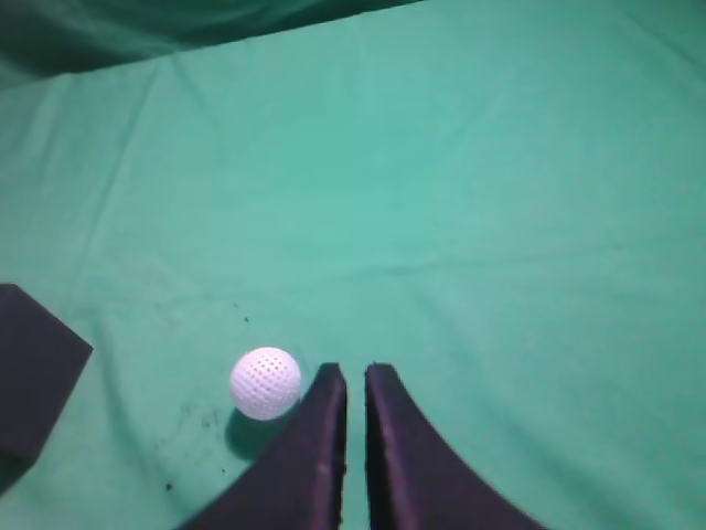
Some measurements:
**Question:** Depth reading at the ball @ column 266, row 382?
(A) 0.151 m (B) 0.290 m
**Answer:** B

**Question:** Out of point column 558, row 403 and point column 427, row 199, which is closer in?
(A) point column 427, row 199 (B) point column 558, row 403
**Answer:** B

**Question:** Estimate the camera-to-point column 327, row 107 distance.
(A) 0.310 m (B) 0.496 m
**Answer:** B

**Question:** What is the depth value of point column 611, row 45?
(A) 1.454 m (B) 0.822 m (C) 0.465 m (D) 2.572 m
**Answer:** C

